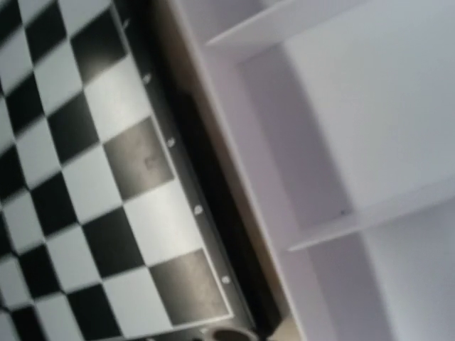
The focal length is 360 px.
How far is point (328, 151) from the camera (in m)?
0.145
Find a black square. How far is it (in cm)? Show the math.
Position in the image: (135, 153)
Edges: (125, 131), (148, 189)
Apparent size = √((148 - 125)² + (189 - 131)²) = 62 px
Actual size ≈ 2.9 cm
Depth = focal length · actual size / apparent size = 360 · 2.9 / 62 = 16.8 cm
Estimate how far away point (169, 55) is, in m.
0.171
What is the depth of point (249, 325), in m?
0.144
